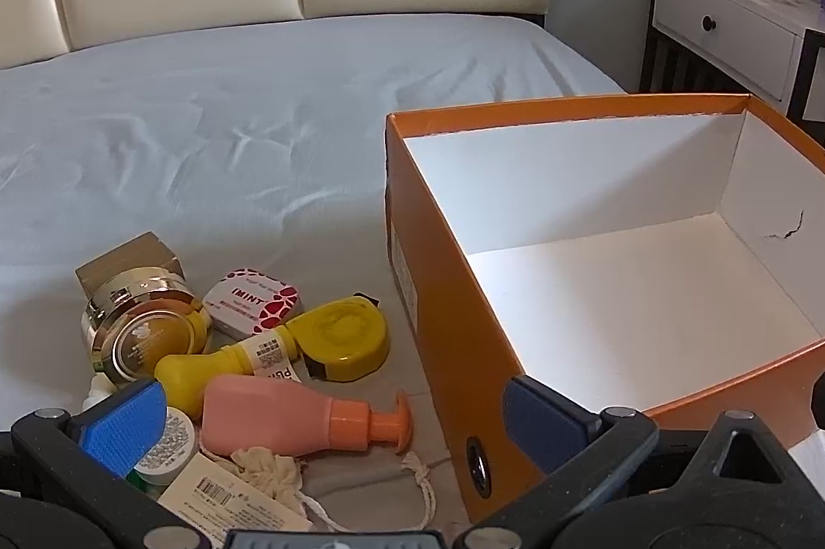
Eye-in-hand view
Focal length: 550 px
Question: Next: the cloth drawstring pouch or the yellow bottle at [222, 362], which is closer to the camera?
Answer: The cloth drawstring pouch

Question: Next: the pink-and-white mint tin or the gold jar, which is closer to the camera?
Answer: The gold jar

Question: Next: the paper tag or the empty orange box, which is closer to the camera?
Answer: The paper tag

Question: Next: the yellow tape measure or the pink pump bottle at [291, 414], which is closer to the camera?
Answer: The pink pump bottle

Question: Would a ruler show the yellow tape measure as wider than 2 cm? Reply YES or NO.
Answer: YES

